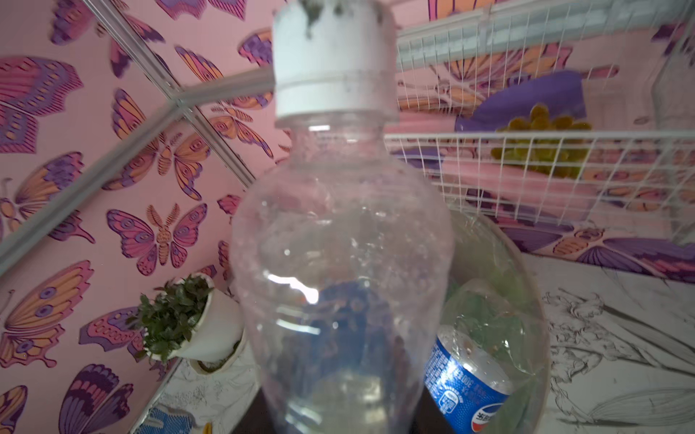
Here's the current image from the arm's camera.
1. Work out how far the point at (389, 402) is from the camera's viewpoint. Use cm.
6 centimetres.
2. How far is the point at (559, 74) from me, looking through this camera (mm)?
225 millimetres.
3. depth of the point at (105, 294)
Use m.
0.54 metres.
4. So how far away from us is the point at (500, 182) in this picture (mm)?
190 millimetres.
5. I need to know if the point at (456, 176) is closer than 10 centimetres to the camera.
Nope.
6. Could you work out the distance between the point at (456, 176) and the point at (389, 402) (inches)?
8 inches.
